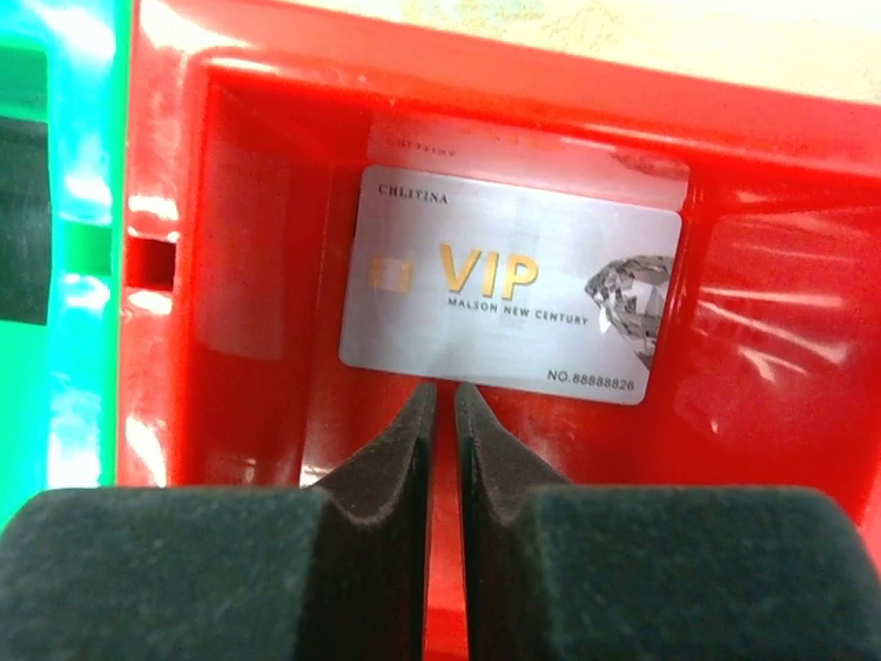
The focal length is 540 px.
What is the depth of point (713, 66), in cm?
13.8
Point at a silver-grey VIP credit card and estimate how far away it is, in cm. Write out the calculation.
Location: (485, 282)
Opposite edges: (351, 264), (663, 309)
Apparent span = √((663 − 351)² + (309 − 264)²) = 315 px
Physical span ≈ 8.4 cm
Distance = focal length × physical span / apparent span = 540 × 8.4 / 315 = 14.4 cm
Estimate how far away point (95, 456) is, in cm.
7.9
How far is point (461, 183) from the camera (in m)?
0.140
